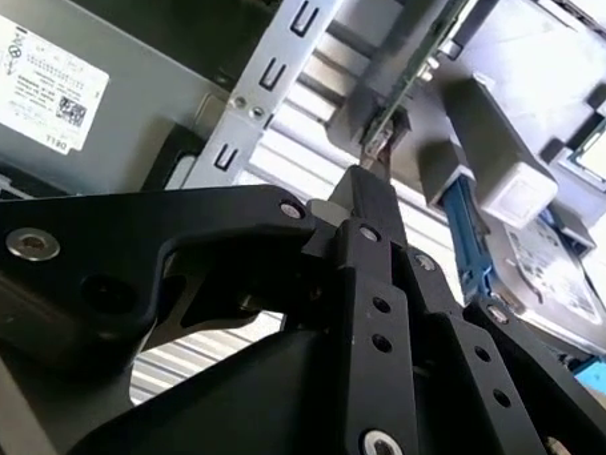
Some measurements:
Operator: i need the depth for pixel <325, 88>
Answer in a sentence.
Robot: In this image, the depth of pixel <325, 88> is roughly 36 centimeters.
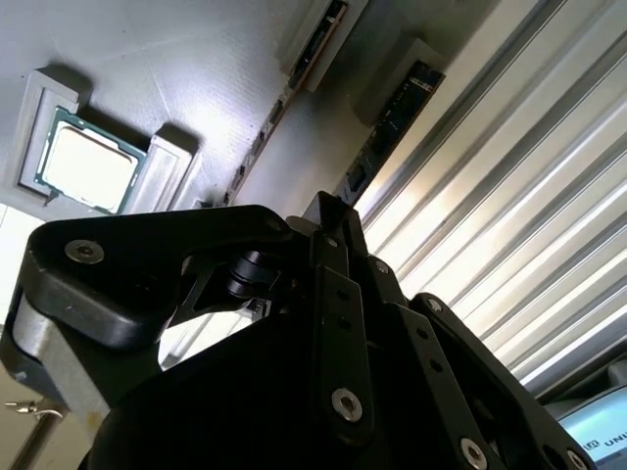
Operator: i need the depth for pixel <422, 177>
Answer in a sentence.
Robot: In this image, the depth of pixel <422, 177> is roughly 19 centimeters.
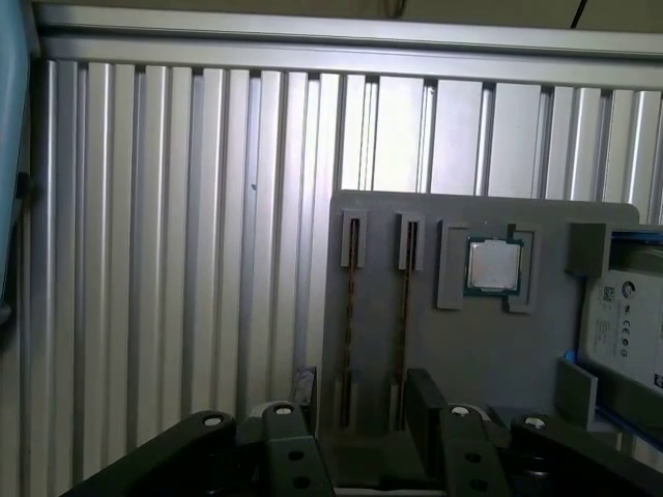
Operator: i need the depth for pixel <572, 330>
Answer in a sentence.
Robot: In this image, the depth of pixel <572, 330> is roughly 27 centimeters.
